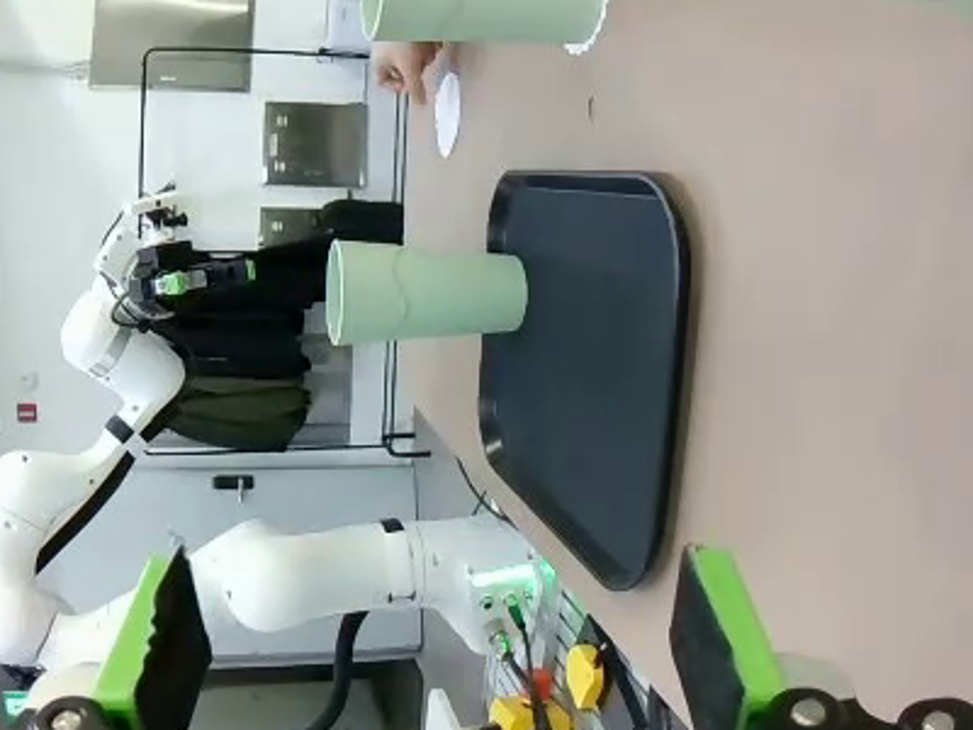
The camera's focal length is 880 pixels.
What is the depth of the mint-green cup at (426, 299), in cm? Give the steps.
True size ≈ 6.9 cm
Endpoints: (426, 251), (426, 337)
Size in the image = 337 - 251 = 86 px
Distance from the camera = focal length · true size / size in the image = 880 · 6.9 / 86 = 70.6 cm
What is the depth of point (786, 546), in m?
0.390
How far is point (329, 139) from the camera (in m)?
4.344
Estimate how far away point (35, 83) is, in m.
3.908
